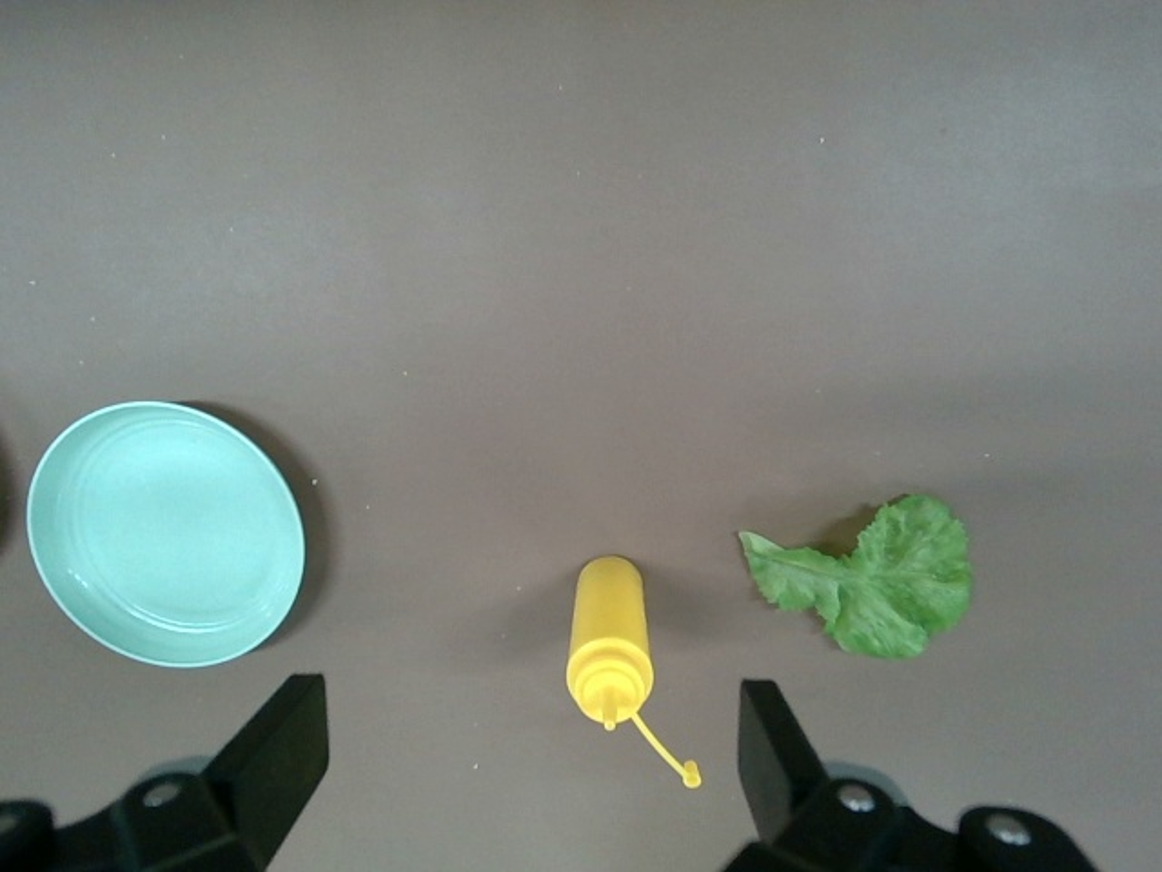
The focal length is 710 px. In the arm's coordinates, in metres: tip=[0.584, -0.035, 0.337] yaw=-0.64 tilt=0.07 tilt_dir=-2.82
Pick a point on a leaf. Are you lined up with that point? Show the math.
Leaf: pixel (874, 578)
Spot straight below the gripper: (583, 441)
Offset right in the image ~ 0.204 m
Offset up in the image ~ -0.097 m
Image right, in the arm's axes = (cos(yaw), sin(yaw)) = (cos(-0.64), sin(-0.64)) = (0.802, -0.597)
Image up, in the arm's axes = (-sin(yaw), cos(yaw)) = (0.597, 0.802)
Move = offset right * image right + offset up * image up = 0.204 * (0.802, -0.597) + (-0.097) * (0.597, 0.802) = (0.106, -0.200) m
New position = tip + move = (0.584, -0.035) + (0.106, -0.200) = (0.690, -0.235) m
Length of the move = sqrt(0.106**2 + (-0.200)**2) = 0.226 m
Lined up (within 0.02 m)? 0.226 >= 0.02, so no
